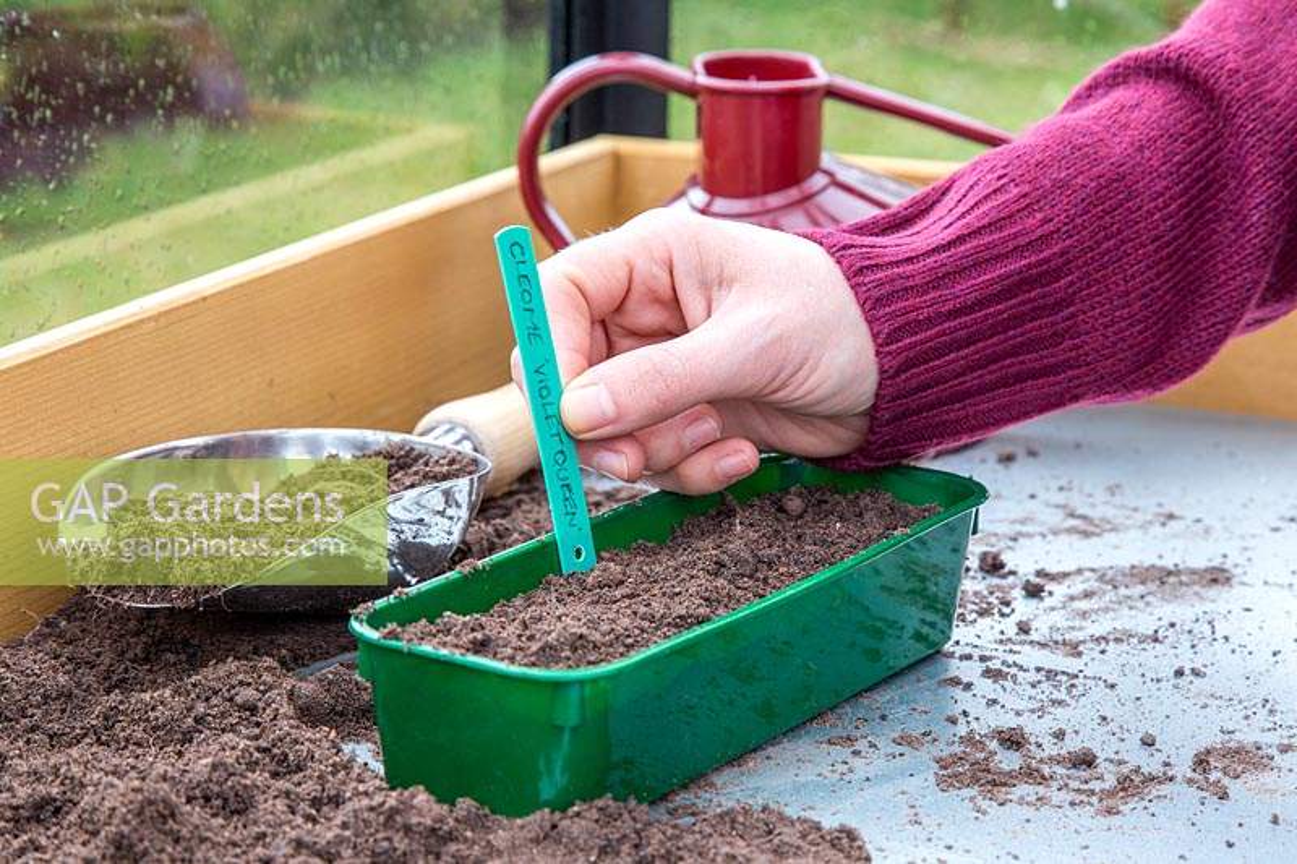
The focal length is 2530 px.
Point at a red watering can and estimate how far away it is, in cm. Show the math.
Location: (746, 138)
Opposite edges: (522, 128), (1009, 138)
Size in pixels = sqrt((1009 - 522)^2 + (138 - 128)^2) = 487 px
Actual size ≈ 21.7 cm
Distance = focal length * actual size / size in pixels = 2530 * 21.7 / 487 = 112.7 cm
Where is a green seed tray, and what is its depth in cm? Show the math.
Location: (672, 676)
Opposite edges: (385, 739), (958, 569)
Size in pixels = sqrt((958 - 385)^2 + (739 - 569)^2) = 598 px
Actual size ≈ 19.1 cm
Distance = focal length * actual size / size in pixels = 2530 * 19.1 / 598 = 80.8 cm
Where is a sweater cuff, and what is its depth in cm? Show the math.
Location: (949, 318)
Opposite edges: (942, 448), (962, 172)
Size in pixels = sqrt((962 - 942)^2 + (448 - 172)^2) = 277 px
Actual size ≈ 10.0 cm
Distance = focal length * actual size / size in pixels = 2530 * 10.0 / 277 = 91.3 cm
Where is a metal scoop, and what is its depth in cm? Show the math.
Location: (406, 511)
Opposite edges: (91, 589), (532, 443)
Size in pixels = sqrt((532 - 91)^2 + (589 - 443)^2) = 465 px
Actual size ≈ 17.5 cm
Distance = focal length * actual size / size in pixels = 2530 * 17.5 / 465 = 95.2 cm
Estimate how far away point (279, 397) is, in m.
1.037
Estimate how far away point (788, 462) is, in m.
0.947
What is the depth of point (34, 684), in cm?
87.1
